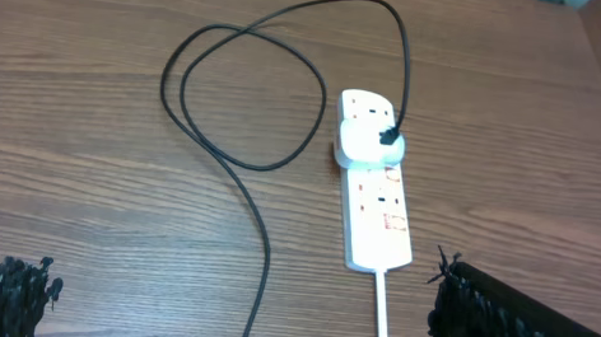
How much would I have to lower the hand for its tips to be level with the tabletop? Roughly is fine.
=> Roughly 32 cm
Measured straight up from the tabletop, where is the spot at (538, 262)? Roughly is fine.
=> Roughly 0 cm
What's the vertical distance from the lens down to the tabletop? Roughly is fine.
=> Roughly 42 cm
